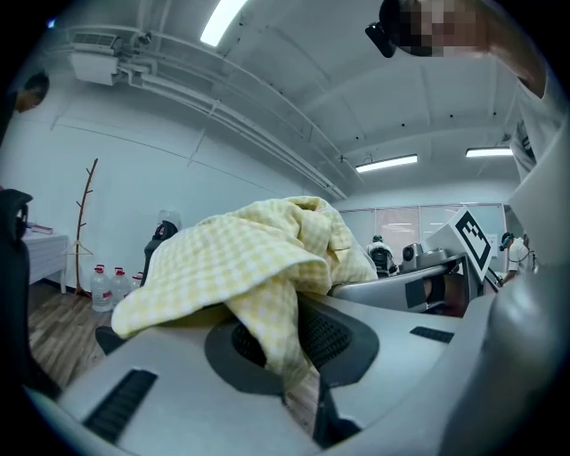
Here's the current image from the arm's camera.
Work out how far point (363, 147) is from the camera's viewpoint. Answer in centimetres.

242.7

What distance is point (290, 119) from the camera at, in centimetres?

233.3

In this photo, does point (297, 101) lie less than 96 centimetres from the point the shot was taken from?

no

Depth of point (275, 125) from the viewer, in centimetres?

239.9

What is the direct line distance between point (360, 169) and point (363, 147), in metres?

0.634

